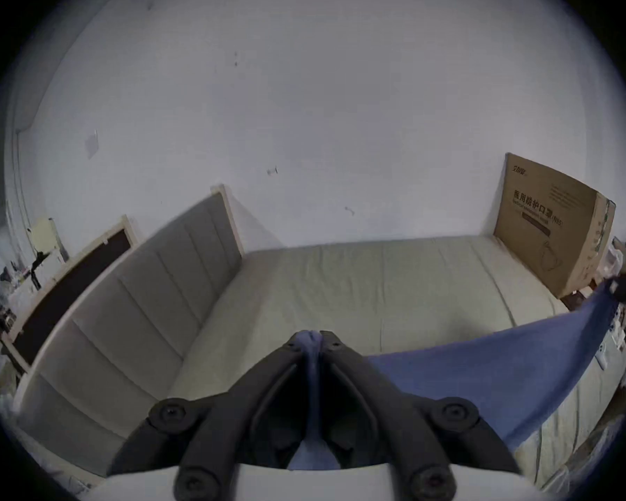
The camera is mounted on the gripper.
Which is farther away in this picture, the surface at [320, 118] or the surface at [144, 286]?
The surface at [320, 118]
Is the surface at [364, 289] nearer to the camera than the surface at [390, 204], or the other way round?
The surface at [364, 289]
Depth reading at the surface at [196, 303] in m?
0.605 meters
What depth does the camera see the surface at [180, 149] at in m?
0.781 meters
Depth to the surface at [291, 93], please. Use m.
0.652 meters
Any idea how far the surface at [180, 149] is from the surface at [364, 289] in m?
1.083 meters
